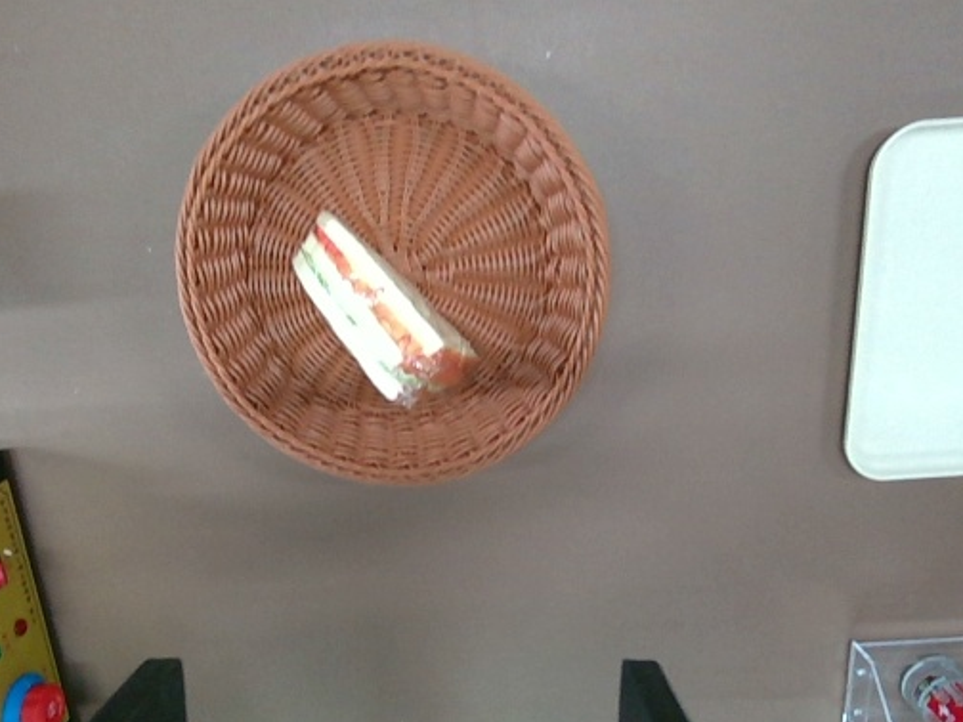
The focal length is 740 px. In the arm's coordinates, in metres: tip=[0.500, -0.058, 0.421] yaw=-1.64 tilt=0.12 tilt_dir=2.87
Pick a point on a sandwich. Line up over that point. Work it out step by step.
Sandwich: pixel (381, 312)
Spot straight below the gripper: (454, 370)
Offset right in the picture ≈ -0.044 m
Offset up in the picture ≈ 0.039 m
Picture right, in the arm's axes = (cos(yaw), sin(yaw)) = (cos(-1.64), sin(-1.64)) = (-0.069, -0.998)
Picture up, in the arm's axes = (-sin(yaw), cos(yaw)) = (0.998, -0.069)
Move = offset right × picture right + offset up × picture up = -0.044 × (-0.069, -0.998) + 0.039 × (0.998, -0.069) = (0.042, 0.041) m
Target = tip + move = (0.500, -0.058) + (0.042, 0.041) = (0.542, -0.017) m
Length of the move = √(0.042² + 0.041²) = 0.059 m
Lined up before the move (within 0.02 m)? 0.059 ≥ 0.02, so no
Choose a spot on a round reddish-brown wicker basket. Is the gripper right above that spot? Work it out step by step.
Round reddish-brown wicker basket: pixel (249, 176)
Spot straight below the gripper: (454, 370)
Offset right in the picture ≈ -0.140 m
Offset up in the picture ≈ 0.124 m
Picture right, in the arm's axes = (cos(yaw), sin(yaw)) = (cos(-1.64), sin(-1.64)) = (-0.069, -0.998)
Picture up, in the arm's axes = (-sin(yaw), cos(yaw)) = (0.998, -0.069)
Move = offset right × picture right + offset up × picture up = -0.140 × (-0.069, -0.998) + 0.124 × (0.998, -0.069) = (0.133, 0.131) m
Target = tip + move = (0.500, -0.058) + (0.133, 0.131) = (0.633, 0.073) m
Length of the move = √(0.133² + 0.131²) = 0.187 m
Lined up (within 0.02 m)? 0.187 ≥ 0.02, so no
